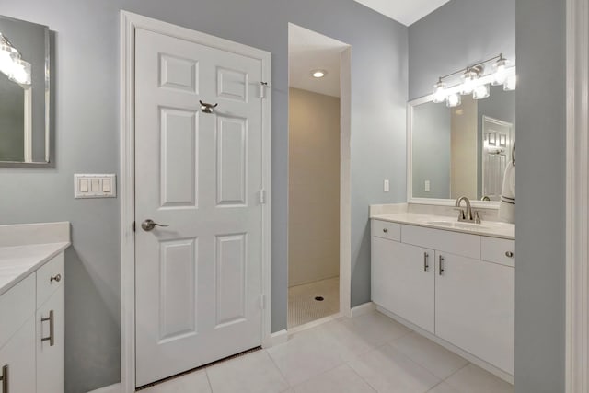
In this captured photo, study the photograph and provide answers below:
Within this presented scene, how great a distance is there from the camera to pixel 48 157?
1199mm

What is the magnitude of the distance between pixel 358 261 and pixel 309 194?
1164 millimetres

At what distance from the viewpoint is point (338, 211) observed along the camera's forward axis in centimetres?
342

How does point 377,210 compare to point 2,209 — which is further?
point 377,210

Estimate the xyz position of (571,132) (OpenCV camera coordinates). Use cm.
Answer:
(76, -18, 68)

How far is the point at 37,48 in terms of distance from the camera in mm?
1167

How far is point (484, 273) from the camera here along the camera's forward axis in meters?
1.52

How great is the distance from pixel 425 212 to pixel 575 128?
1832 millimetres

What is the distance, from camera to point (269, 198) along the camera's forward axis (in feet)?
5.78

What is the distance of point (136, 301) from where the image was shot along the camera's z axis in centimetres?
138

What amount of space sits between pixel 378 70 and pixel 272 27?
1104mm

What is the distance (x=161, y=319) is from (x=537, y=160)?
1859mm

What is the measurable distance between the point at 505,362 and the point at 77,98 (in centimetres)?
272

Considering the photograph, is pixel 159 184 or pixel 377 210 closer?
pixel 159 184

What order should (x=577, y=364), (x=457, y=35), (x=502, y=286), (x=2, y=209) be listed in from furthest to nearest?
(x=457, y=35), (x=502, y=286), (x=2, y=209), (x=577, y=364)

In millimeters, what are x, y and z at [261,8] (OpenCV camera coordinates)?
(-226, -1301, 1725)

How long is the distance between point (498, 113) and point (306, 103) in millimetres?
1920

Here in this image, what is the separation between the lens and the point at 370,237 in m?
2.33

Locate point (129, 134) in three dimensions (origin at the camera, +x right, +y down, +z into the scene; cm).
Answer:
(-89, -33, 134)

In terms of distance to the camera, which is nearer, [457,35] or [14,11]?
[14,11]

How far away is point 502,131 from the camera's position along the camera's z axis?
6.31ft

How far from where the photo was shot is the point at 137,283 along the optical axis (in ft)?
4.53

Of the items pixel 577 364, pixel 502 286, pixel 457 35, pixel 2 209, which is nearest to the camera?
pixel 577 364
